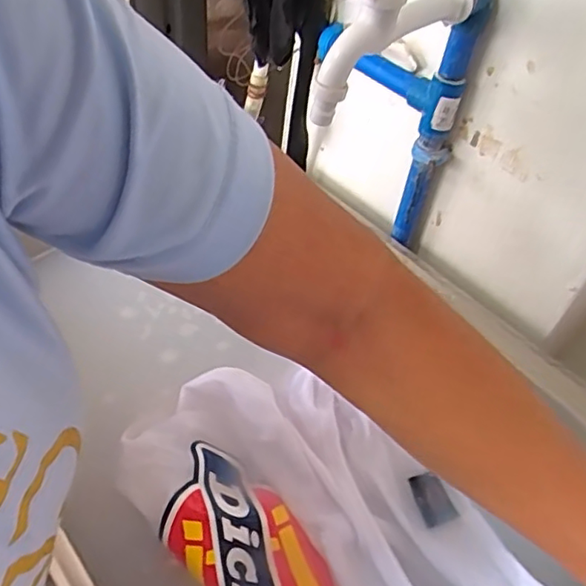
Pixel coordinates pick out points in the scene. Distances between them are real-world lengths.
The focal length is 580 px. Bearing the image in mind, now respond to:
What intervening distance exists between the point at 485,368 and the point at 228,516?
0.24 meters

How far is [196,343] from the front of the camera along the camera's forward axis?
1.751 feet

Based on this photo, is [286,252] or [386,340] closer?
[286,252]

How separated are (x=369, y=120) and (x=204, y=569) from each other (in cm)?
42.9

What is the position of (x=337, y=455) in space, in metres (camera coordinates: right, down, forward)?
(0.035, 0.128, 0.479)

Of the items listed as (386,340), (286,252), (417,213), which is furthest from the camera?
(417,213)

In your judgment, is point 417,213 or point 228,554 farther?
point 417,213

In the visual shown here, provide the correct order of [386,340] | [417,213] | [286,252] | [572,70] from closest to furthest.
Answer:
[286,252] < [386,340] < [572,70] < [417,213]

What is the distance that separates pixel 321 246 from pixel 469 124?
0.30 meters

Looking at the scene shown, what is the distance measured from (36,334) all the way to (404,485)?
1.158 feet

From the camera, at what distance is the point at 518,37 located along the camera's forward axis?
1.414ft

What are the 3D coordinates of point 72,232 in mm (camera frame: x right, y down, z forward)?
(-75, -21, 192)

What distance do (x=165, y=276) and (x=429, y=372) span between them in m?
0.13

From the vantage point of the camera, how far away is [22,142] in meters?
0.15

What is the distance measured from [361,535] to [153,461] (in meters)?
0.16

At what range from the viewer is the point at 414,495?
475mm

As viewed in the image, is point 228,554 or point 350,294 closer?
point 350,294

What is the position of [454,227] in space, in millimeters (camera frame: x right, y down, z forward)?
(149, -63, 553)

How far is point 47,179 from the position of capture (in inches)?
6.42

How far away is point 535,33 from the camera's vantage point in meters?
0.42

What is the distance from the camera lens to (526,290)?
1.721ft

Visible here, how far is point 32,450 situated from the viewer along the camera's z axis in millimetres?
210

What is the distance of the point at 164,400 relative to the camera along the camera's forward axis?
499 millimetres
